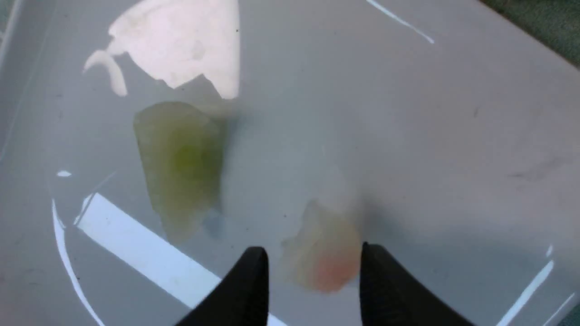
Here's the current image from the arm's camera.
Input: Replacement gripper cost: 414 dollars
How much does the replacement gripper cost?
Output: 414 dollars
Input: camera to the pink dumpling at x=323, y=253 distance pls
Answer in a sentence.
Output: I'd say 176 millimetres.
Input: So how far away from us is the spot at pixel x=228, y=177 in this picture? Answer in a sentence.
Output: That's 179 millimetres.
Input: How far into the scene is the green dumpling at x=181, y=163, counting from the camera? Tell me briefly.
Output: 178 millimetres.
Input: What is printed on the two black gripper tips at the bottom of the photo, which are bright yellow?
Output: They're black, not yellow, with no visible print.
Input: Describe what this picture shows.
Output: A close-up of a shiny, pale grey surface like a plate or tray, with a greenish piece and a pinkish piece on it, bright reflections, and two dark gripper tips at the bottom.
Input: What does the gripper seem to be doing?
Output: It seems to be reaching to pick up the pinkish piece.
